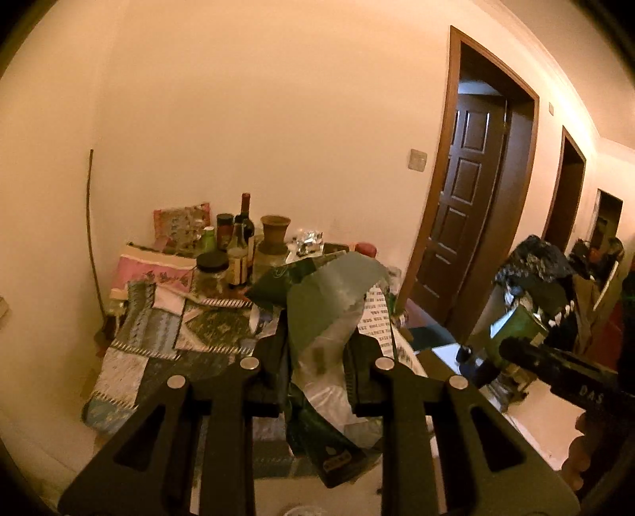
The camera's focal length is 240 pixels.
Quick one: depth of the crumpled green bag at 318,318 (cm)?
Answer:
8.5
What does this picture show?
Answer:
A wide-angle view of a room where black gripper jaws are in front of a crumpled plastic bag, with a cluttered patchwork-covered table and dark doorways behind.
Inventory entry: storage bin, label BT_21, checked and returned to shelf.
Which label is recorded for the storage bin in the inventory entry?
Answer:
BT_21
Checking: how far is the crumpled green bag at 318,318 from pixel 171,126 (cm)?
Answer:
93.2
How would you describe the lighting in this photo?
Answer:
The room has warm, fairly dim indoor lighting, with the doorways and corners in shadow.
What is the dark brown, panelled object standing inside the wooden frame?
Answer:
A door
